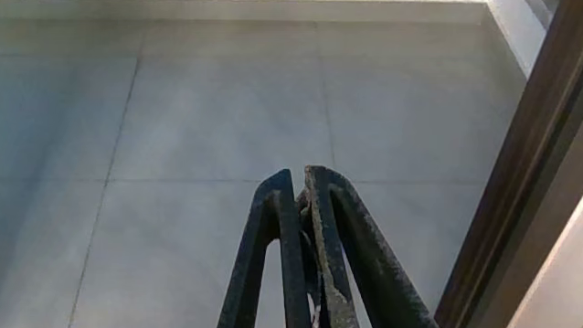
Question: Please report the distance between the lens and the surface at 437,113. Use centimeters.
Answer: The camera is 164.5 centimeters from the surface at 437,113.

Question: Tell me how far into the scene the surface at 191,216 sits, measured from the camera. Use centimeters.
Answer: Looks like 136.1 centimeters.

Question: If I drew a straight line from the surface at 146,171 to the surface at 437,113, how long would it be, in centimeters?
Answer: Looks like 79.4 centimeters.

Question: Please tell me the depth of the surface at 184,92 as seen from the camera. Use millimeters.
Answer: Close to 1683 millimeters.

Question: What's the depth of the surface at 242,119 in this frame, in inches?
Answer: It's 63.4 inches away.

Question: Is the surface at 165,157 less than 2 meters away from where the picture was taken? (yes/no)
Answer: yes

